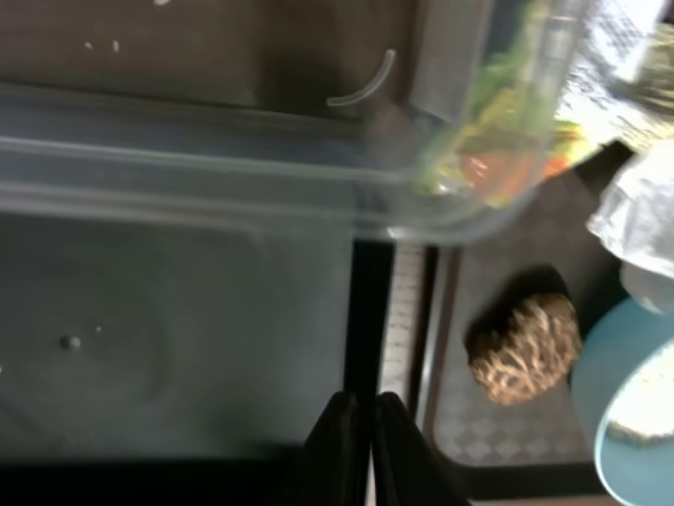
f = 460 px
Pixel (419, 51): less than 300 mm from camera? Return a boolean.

True

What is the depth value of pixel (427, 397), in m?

Approximately 0.234 m.

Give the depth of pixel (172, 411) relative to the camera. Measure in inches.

Approximately 9.0 in.

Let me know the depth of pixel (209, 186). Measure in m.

Maybe 0.185 m.

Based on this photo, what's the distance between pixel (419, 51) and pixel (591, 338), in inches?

About 6.2 in, straight-line.

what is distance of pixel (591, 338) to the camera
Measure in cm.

Maybe 21.5 cm.

